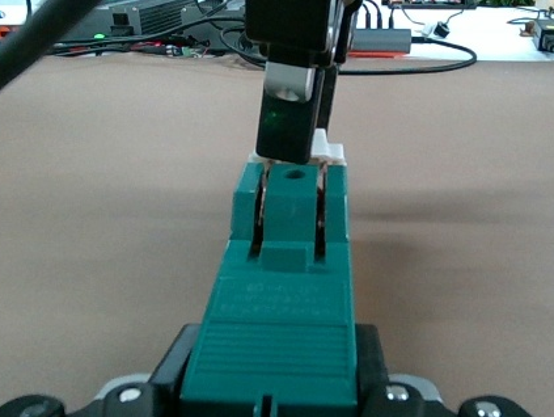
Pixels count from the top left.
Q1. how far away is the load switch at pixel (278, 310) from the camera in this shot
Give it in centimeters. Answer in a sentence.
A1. Relative to the camera, the load switch at pixel (278, 310) sits at a depth of 14.8 centimeters.

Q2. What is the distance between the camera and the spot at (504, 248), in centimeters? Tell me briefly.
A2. The spot at (504, 248) is at a depth of 22.7 centimeters.

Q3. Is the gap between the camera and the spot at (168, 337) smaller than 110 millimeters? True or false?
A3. False

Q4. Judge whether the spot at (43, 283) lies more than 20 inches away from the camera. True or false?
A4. False

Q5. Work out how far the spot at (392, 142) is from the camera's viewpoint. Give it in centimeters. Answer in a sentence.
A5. The estimated depth of the spot at (392, 142) from the camera is 35.3 centimeters.

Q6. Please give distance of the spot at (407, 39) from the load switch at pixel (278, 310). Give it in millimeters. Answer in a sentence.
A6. The direct distance between the spot at (407, 39) and the load switch at pixel (278, 310) works out to 557 millimeters.

